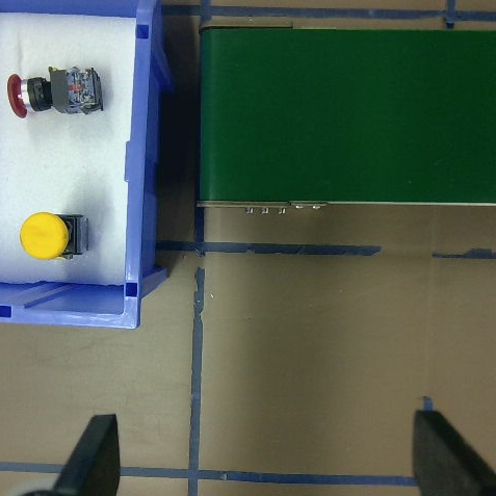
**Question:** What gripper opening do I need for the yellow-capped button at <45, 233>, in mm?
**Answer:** My estimate is 38 mm.

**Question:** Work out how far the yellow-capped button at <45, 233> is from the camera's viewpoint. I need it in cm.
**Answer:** Maybe 38.4 cm.

